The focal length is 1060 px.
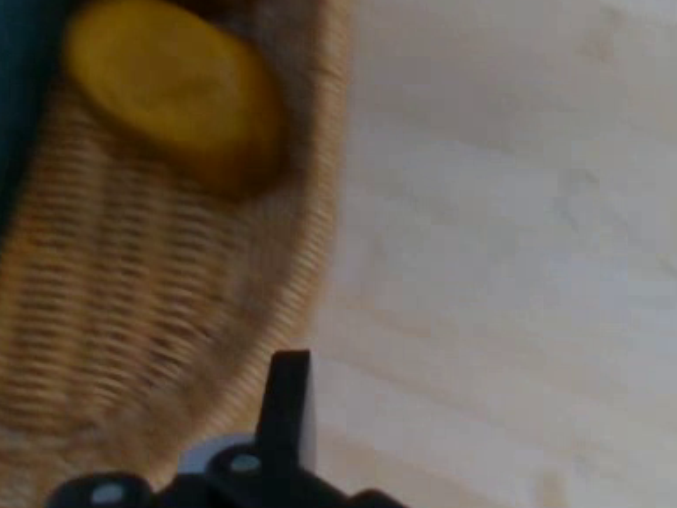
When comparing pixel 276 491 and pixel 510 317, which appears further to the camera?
pixel 510 317

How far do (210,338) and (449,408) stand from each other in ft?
0.29

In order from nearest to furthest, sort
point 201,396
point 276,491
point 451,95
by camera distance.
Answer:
point 276,491, point 201,396, point 451,95

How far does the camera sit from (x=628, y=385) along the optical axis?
0.38 m

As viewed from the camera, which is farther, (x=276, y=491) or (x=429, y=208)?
(x=429, y=208)

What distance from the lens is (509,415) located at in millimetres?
383

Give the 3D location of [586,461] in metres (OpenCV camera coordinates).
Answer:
(0.086, 0.072, 0.374)

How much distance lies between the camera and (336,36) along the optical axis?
1.073 feet

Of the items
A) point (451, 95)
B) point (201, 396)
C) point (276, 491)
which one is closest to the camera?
point (276, 491)

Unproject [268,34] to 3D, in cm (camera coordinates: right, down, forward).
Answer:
(-2.7, -8.6, 41.1)

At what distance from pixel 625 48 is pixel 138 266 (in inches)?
8.13

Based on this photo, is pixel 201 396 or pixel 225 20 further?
pixel 225 20

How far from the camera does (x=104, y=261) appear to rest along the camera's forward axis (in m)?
0.40

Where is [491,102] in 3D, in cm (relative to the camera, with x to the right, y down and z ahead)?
(6.1, -6.0, 41.9)

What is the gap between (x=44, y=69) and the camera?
39.0cm

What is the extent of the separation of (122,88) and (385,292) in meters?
0.12

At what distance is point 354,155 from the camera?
1.387 ft

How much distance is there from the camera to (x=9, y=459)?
379 mm

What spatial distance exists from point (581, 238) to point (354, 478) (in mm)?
121

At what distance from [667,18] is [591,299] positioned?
0.389ft

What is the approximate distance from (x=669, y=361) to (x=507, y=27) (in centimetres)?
14.7

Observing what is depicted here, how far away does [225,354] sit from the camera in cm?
37.1

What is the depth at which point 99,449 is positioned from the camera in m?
0.37
